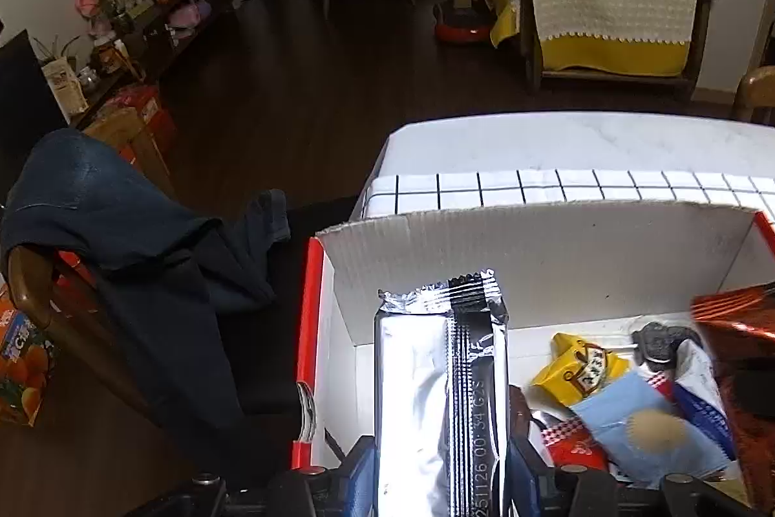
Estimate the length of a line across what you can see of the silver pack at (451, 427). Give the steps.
True size: about 4.0 cm
Edge pixels: (376, 427), (506, 427)
Apparent size = 506 - 376 = 130 px
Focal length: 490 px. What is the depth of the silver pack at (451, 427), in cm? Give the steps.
Distance from the camera = focal length * true size / apparent size = 490 * 4.0 / 130 = 15.1 cm
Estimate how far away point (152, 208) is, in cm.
61.0
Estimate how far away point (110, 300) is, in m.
0.56
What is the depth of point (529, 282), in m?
0.31
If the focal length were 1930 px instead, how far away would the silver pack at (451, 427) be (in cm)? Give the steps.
Distance from the camera = focal length * true size / apparent size = 1930 * 4.0 / 130 = 59.4 cm
